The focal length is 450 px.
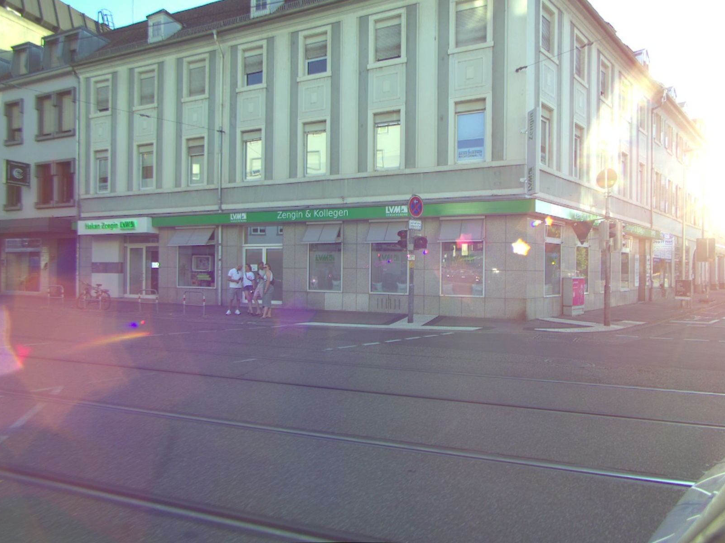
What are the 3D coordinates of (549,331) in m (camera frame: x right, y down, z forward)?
(4.89, 1.53, 12.00)

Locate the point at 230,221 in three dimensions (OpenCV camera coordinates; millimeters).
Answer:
(-5322, -1965, 17925)

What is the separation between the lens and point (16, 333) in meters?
9.83

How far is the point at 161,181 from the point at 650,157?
2480 centimetres

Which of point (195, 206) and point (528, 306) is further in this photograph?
point (195, 206)

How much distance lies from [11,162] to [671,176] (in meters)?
36.5

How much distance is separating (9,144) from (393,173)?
21.8 m

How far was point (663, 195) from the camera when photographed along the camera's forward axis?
2635cm

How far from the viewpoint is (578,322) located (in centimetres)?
1411

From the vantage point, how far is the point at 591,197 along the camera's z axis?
60.4ft

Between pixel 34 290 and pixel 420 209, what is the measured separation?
21.1 metres

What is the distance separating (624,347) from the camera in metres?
9.44

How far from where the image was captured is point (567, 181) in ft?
54.8

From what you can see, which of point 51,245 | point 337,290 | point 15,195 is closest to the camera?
point 337,290

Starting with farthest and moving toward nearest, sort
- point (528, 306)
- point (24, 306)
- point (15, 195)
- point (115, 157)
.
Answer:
point (15, 195) → point (115, 157) → point (24, 306) → point (528, 306)

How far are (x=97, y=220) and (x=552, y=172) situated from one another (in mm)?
19285

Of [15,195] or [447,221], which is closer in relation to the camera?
[447,221]

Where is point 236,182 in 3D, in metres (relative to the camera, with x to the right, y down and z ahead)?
(-5.20, -3.54, 18.31)

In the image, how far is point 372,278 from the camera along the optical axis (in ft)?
53.2

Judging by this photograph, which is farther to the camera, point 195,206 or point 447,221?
point 195,206

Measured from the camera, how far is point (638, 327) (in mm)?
13775

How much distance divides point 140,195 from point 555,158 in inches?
689

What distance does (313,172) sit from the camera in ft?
57.1
